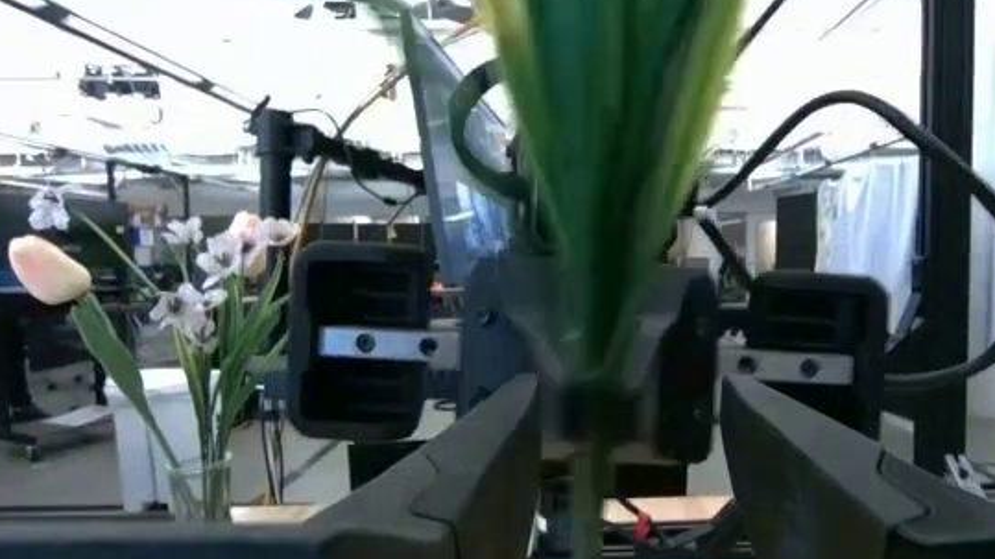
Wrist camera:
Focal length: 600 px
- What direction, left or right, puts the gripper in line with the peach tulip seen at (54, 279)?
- Left, I think.
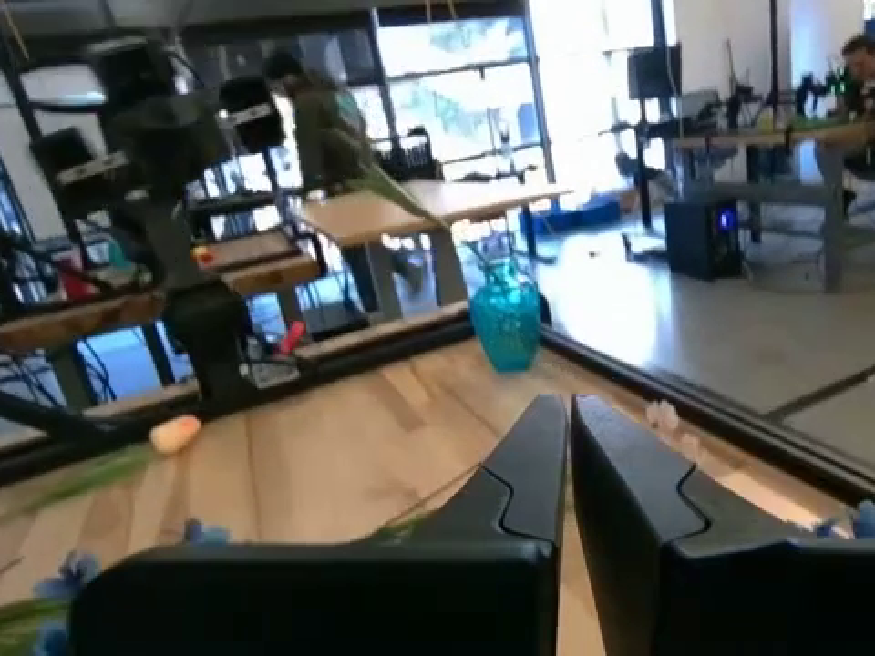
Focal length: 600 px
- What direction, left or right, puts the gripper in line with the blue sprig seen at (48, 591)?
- Left, I think.
